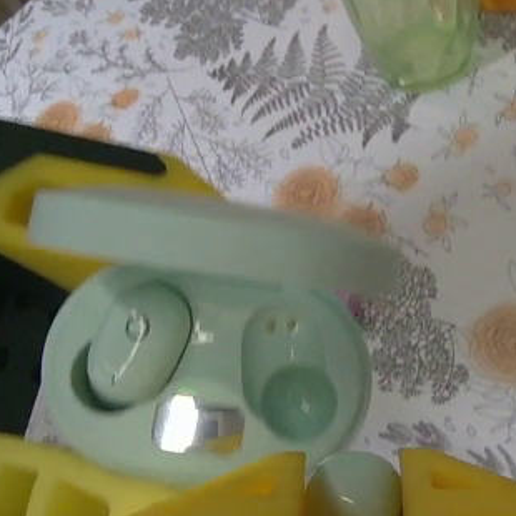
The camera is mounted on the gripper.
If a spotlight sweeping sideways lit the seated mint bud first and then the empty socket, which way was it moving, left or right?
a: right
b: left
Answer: a: right
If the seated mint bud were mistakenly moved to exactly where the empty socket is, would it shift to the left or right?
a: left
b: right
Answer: b: right
